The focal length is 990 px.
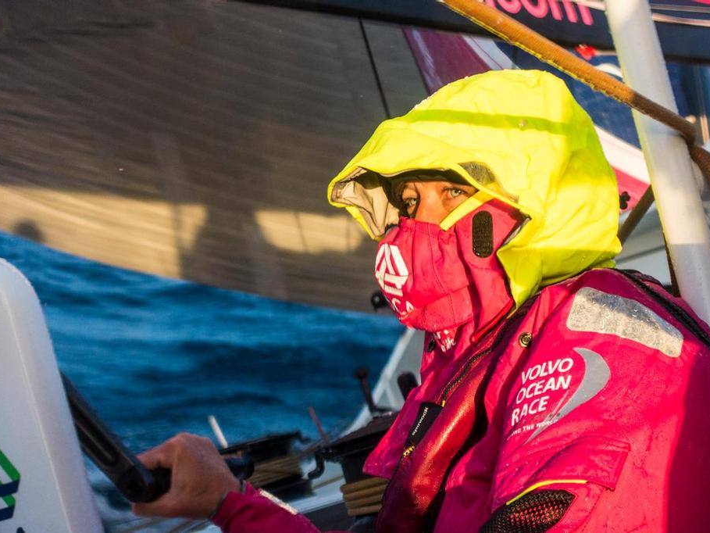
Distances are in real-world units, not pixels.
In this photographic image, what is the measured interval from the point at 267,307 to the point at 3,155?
165cm

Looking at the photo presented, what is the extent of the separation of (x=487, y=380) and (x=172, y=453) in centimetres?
50

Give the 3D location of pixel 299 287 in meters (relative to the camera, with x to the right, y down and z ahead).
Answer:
(-0.29, 0.11, 5.19)

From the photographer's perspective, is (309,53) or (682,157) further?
(309,53)

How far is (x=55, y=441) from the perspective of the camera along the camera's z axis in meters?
1.10

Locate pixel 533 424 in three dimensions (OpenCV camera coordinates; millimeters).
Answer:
(229, 203, 1267)

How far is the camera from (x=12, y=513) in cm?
112

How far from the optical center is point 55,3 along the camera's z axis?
3.64m

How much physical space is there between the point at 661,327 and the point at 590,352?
10cm

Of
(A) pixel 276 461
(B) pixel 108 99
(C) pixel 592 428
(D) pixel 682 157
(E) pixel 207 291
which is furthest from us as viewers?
(E) pixel 207 291

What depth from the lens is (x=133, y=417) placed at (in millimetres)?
4381

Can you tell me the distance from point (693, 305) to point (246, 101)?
120 inches

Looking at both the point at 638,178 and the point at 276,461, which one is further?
the point at 638,178

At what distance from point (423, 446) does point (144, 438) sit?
2.99 m

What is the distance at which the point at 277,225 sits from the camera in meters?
4.99

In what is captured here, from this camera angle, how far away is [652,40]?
1855 millimetres

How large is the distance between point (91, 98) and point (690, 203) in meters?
2.91

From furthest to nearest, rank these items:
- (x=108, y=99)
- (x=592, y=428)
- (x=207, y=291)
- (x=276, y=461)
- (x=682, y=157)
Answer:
1. (x=207, y=291)
2. (x=108, y=99)
3. (x=276, y=461)
4. (x=682, y=157)
5. (x=592, y=428)

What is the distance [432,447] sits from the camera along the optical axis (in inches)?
58.8

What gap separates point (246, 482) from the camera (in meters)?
1.44

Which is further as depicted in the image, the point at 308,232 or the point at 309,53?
the point at 308,232

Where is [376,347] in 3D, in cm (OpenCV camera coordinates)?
(12, 46, 566)

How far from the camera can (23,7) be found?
358 centimetres
